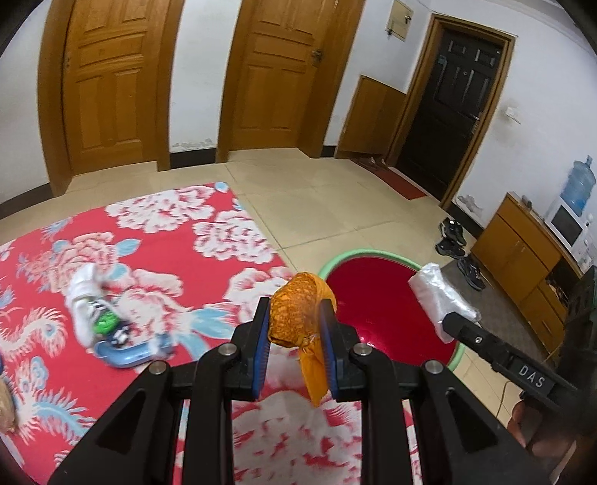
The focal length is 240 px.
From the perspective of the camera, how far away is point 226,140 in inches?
61.91

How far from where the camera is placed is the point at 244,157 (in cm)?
180.8

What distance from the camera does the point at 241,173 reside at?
5.206 feet

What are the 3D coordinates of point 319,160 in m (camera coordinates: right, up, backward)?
(0.199, 0.761, -2.094)

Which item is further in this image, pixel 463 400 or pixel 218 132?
pixel 218 132

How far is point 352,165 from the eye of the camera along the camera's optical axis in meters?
2.208

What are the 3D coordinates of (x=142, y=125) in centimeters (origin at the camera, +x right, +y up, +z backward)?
(-112.5, 84.8, -127.7)

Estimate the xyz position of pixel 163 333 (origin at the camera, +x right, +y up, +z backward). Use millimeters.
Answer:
(-120, -81, -173)

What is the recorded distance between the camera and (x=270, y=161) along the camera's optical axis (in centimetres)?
183.9

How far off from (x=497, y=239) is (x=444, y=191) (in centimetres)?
102.8

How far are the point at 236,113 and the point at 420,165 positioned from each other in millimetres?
1963

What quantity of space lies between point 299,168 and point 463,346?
1.785 m

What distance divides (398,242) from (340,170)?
0.926 metres

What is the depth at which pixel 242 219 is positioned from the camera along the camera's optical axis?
0.333 metres

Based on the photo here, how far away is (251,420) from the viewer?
14.7cm

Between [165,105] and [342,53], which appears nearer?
[165,105]

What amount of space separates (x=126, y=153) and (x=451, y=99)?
3010 millimetres

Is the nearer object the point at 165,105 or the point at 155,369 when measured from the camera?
the point at 155,369

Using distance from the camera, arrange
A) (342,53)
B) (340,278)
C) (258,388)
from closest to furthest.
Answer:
(258,388)
(340,278)
(342,53)

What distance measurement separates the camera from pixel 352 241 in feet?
4.216

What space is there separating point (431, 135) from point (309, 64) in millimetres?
1455

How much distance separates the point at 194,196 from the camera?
0.352m

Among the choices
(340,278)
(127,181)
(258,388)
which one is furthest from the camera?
(127,181)
